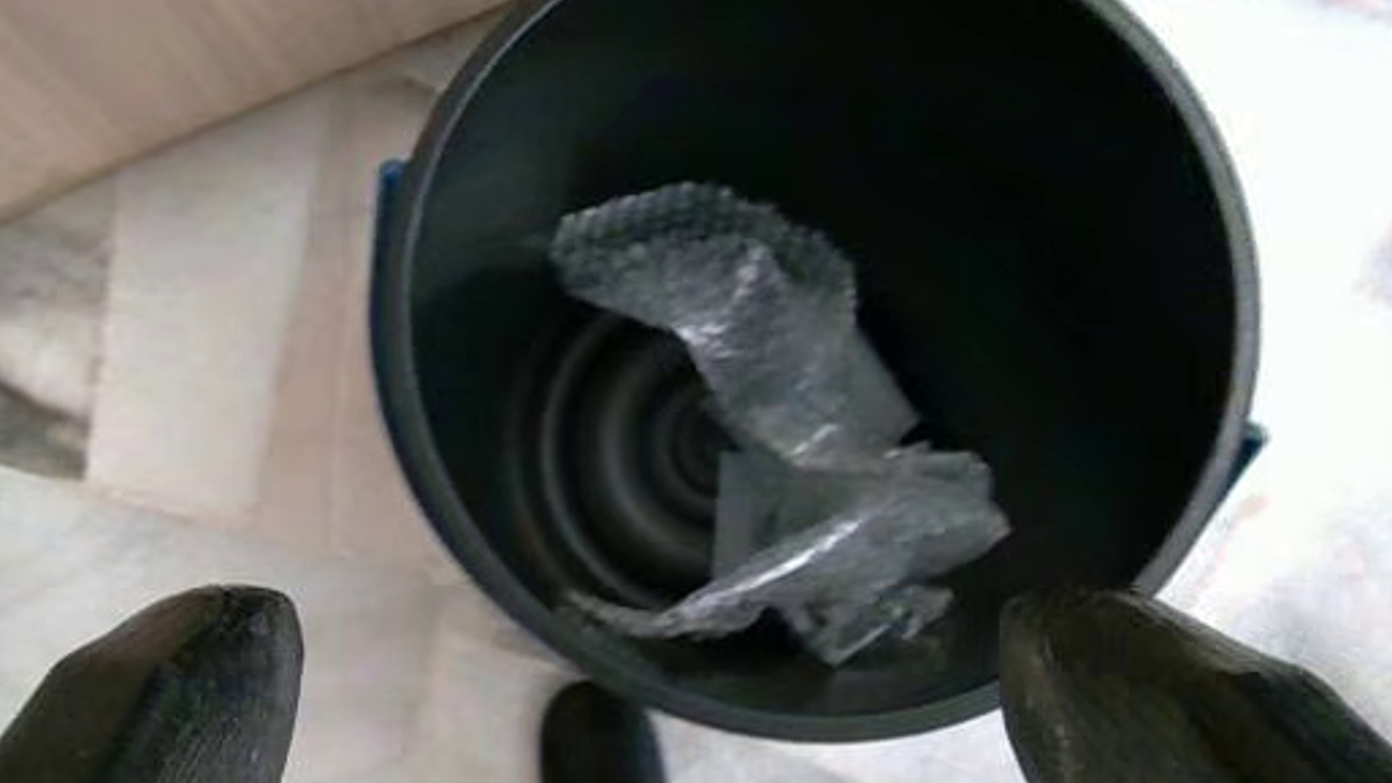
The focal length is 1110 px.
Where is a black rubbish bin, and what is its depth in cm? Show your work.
Position in the image: (1160, 193)
Endpoints: (461, 566), (1166, 57)
Span in the image = √((1166 - 461)² + (566 - 57)²) = 870 px
True span ≈ 28.6 cm
Depth = focal length × true span / span in the image = 1110 × 28.6 / 870 = 36.5 cm
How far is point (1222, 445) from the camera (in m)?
0.357
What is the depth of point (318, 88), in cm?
66.8
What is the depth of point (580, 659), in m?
0.364
